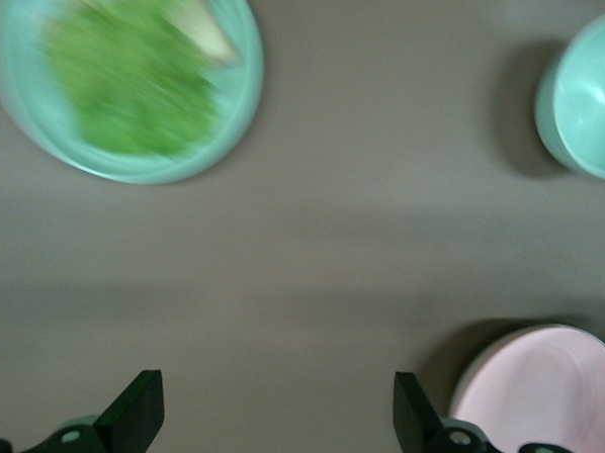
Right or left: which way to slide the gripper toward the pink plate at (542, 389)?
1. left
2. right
2

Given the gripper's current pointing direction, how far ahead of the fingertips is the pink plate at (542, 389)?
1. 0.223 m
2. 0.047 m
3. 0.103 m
1

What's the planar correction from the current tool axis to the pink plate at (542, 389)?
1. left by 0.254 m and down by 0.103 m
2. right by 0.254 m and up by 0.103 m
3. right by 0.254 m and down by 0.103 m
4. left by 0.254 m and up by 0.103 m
3

